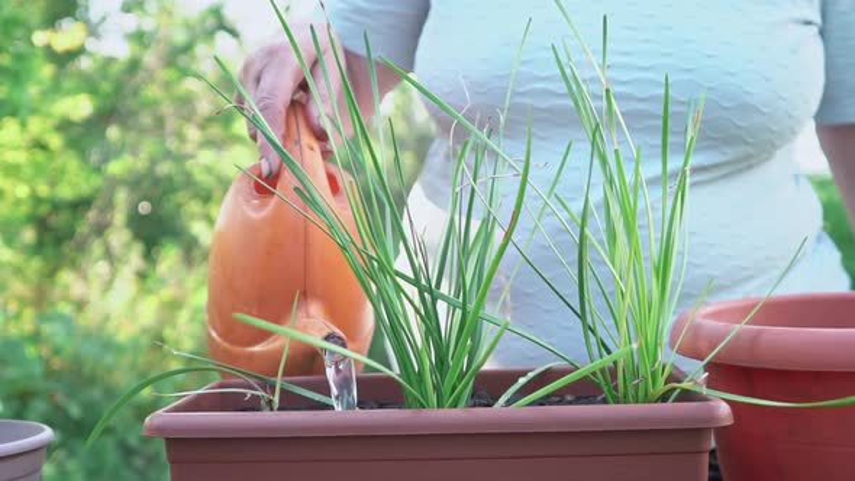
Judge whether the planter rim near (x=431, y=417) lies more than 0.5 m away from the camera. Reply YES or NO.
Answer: YES
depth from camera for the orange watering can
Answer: roughly 1.41 m
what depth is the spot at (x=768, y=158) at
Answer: roughly 1.75 m
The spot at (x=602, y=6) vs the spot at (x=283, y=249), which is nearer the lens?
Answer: the spot at (x=283, y=249)
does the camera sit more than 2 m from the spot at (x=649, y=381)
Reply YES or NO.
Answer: NO
